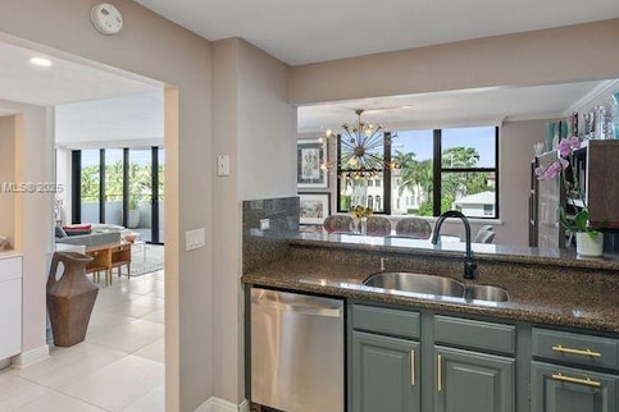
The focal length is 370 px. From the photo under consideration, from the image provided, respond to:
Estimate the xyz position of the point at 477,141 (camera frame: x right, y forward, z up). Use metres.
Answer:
(2.65, 5.90, 1.03)

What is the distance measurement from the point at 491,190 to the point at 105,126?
20.8 ft

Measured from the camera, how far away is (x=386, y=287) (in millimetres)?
2607

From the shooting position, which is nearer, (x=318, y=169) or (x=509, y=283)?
(x=509, y=283)

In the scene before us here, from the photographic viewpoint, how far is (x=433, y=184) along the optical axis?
621 cm

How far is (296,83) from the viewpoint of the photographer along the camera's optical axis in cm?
287

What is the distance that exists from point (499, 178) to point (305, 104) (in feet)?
13.5

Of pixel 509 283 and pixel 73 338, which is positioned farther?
pixel 73 338

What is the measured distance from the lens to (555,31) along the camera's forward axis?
2135mm

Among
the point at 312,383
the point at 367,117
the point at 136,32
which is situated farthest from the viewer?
the point at 367,117

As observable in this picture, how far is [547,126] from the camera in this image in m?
4.87

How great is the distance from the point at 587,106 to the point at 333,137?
386 centimetres

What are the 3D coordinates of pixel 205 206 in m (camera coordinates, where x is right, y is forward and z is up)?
(-0.67, 2.40, 0.00)

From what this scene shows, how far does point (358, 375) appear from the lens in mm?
2155

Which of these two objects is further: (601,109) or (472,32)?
(601,109)

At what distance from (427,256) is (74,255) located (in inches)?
123

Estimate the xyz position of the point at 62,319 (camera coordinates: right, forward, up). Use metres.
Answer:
(-2.23, 3.42, -1.02)

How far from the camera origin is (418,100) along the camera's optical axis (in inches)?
170

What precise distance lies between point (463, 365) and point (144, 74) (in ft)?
7.22

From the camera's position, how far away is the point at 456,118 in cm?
564

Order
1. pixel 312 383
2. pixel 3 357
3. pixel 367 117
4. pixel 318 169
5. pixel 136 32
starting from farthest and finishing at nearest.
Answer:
1. pixel 318 169
2. pixel 367 117
3. pixel 3 357
4. pixel 312 383
5. pixel 136 32

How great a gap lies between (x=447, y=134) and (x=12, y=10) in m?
5.82

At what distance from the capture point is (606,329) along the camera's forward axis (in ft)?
5.39
